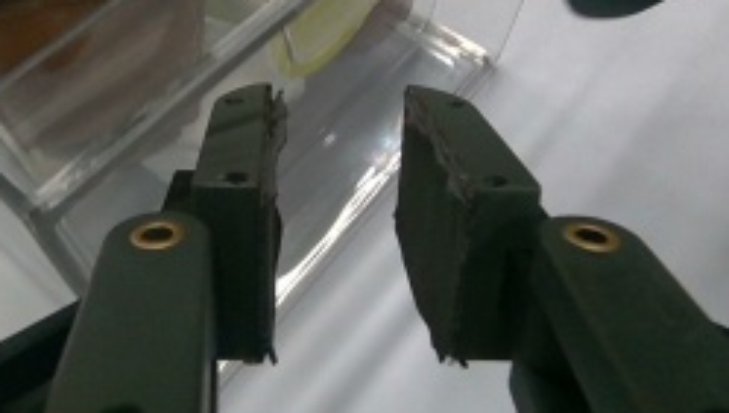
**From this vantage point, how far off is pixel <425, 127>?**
approximately 96 millimeters

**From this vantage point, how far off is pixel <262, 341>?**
approximately 84 millimeters

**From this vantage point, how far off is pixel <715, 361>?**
approximately 59 millimeters

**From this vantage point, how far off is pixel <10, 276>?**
approximately 172 millimeters

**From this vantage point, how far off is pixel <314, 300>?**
approximately 178 millimeters

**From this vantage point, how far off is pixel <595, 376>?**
approximately 61 millimeters

